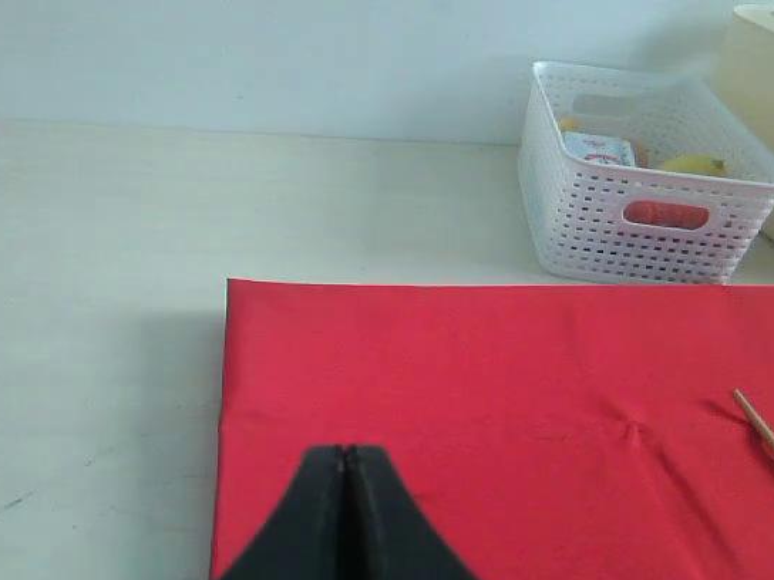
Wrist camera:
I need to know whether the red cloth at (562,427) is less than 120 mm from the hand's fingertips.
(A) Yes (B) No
B
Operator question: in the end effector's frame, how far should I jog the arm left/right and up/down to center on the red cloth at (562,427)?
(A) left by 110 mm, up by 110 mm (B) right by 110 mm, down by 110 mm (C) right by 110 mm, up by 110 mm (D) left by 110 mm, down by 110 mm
B
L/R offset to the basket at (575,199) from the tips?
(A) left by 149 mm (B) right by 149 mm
B
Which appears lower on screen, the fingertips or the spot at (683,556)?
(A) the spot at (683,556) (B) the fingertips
A
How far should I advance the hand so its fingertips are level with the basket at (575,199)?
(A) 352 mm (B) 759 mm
A
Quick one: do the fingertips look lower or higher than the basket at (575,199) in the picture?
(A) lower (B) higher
A
